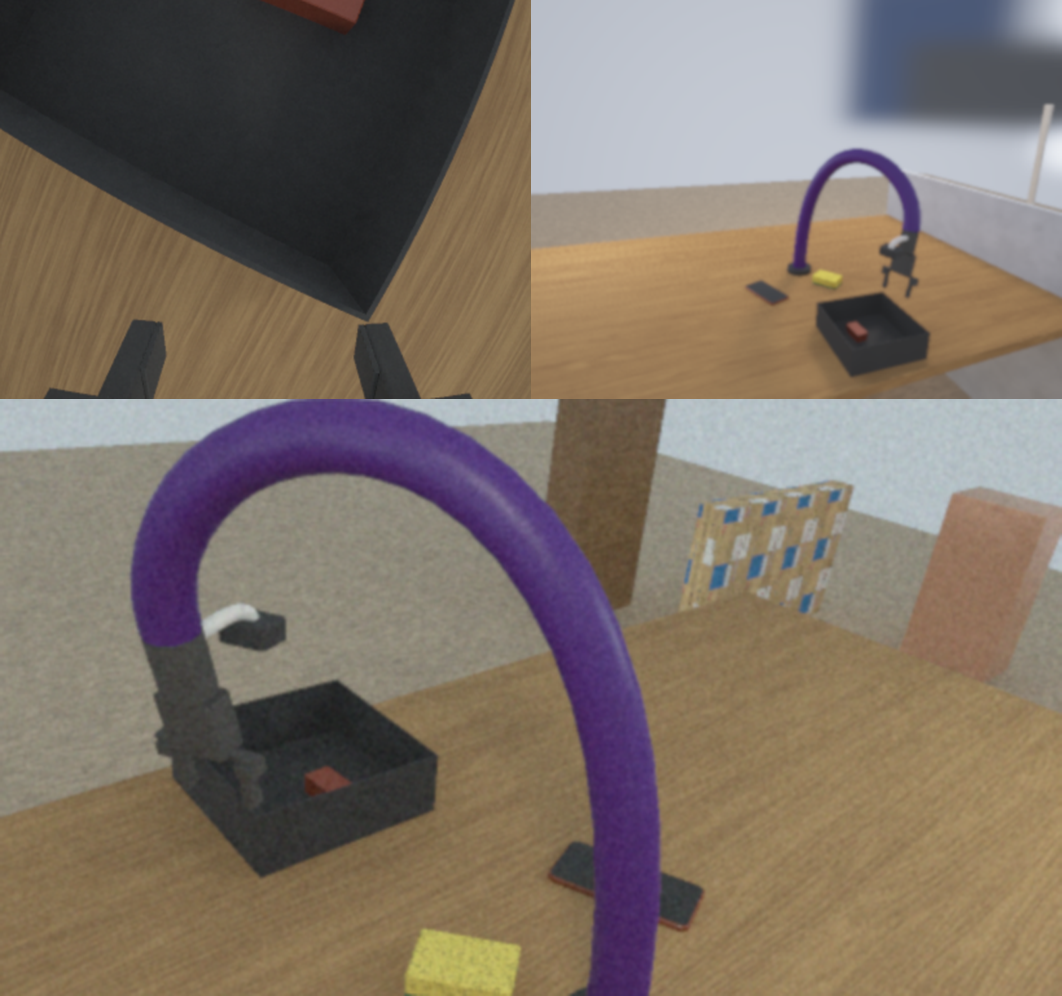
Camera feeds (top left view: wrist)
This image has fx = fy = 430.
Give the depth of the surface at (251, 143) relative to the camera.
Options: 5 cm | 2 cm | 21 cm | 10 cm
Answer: 21 cm
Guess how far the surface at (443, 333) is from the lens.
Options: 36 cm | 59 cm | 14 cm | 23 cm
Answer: 23 cm
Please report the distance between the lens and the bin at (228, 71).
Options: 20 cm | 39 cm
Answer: 20 cm
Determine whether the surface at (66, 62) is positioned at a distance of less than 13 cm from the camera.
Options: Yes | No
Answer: No
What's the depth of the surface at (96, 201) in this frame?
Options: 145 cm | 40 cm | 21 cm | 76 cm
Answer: 21 cm
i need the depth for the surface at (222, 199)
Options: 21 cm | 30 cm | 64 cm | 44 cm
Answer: 21 cm
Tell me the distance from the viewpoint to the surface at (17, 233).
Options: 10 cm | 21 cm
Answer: 21 cm
